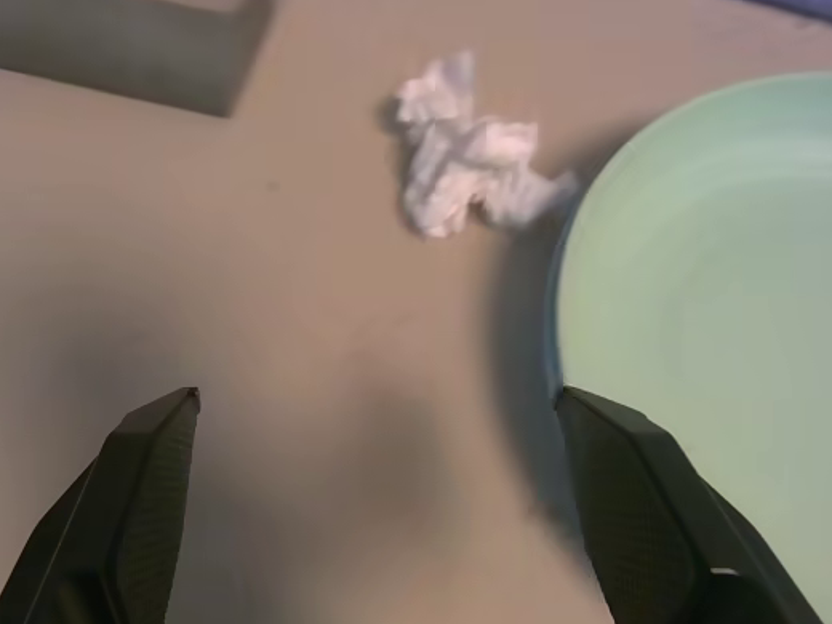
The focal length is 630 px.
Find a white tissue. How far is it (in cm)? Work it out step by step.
Pixel: (469, 160)
Edge pixels: (405, 204), (510, 123)
Apparent size = √((510 − 405)² + (204 − 123)²) = 133 px
Physical size ≈ 4.7 cm
Depth = focal length × physical size ÷ apparent size = 630 × 4.7 ÷ 133 = 22.3 cm
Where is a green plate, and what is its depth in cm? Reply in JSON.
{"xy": [701, 308], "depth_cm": 20.7}
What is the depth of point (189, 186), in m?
0.231
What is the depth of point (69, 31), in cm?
22.5
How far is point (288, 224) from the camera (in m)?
0.224
